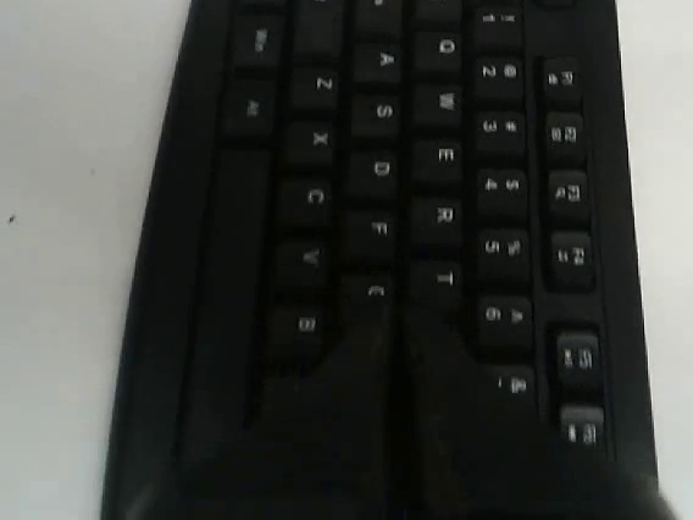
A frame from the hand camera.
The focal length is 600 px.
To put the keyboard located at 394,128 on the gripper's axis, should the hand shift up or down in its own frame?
Up.
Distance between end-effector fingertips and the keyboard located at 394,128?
Around 8.2 cm.
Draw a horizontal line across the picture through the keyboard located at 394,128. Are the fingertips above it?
No.
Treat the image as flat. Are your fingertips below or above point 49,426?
Above.
